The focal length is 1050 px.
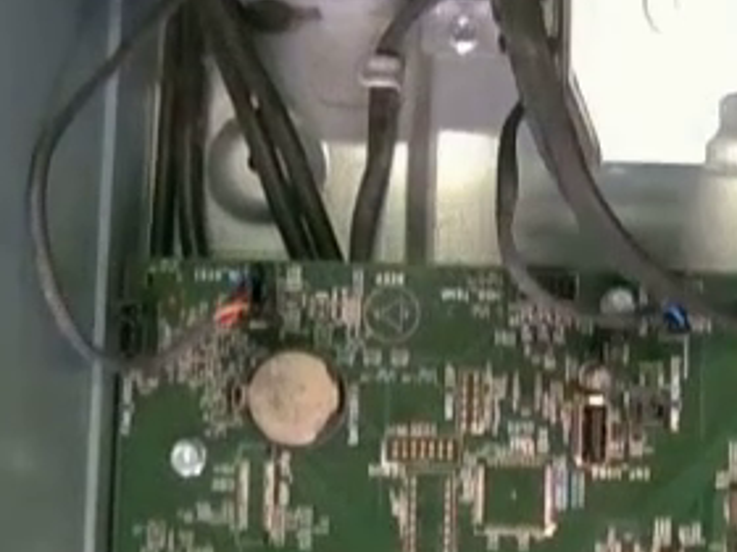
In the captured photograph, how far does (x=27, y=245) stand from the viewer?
0.20 metres

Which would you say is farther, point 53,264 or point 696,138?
point 53,264

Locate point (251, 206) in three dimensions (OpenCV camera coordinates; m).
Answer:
(-0.027, -0.017, 0.256)

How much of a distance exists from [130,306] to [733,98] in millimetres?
139

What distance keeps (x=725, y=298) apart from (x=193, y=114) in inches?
5.21

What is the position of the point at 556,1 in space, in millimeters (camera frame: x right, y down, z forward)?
(30, -44, 164)

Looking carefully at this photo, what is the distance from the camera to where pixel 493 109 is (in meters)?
0.25

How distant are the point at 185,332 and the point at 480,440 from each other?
2.68 inches

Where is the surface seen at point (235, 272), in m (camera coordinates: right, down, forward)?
(-0.029, -0.001, 0.239)

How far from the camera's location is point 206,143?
0.26 m

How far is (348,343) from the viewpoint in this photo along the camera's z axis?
0.23m

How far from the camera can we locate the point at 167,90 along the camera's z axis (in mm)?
259

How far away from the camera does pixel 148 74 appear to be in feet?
0.84

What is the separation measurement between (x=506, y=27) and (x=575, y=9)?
1.7 centimetres

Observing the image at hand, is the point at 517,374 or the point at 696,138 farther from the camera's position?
the point at 517,374

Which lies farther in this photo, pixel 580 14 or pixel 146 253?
pixel 146 253

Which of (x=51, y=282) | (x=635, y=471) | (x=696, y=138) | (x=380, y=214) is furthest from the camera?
(x=380, y=214)

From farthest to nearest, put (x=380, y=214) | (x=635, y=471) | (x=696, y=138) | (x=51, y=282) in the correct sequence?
(x=380, y=214) > (x=635, y=471) > (x=51, y=282) > (x=696, y=138)

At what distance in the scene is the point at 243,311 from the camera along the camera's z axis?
0.719 feet

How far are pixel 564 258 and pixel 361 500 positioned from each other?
7.1 centimetres

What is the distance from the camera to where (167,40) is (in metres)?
0.26

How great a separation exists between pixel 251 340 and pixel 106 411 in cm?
3.5

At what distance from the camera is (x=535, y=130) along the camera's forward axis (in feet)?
0.54
